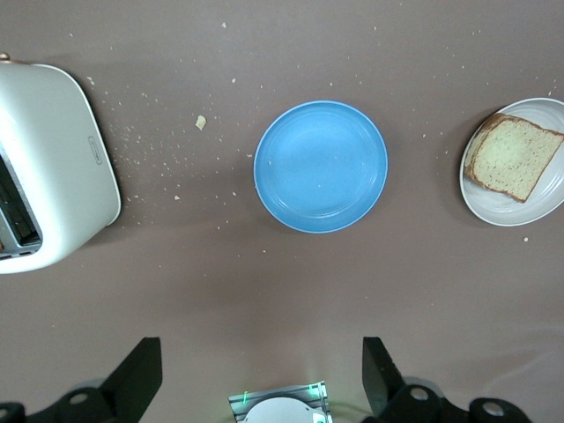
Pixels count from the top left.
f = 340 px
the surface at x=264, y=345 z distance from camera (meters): 0.64
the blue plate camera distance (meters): 0.52
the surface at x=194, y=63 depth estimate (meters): 0.46
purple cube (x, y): not in the image
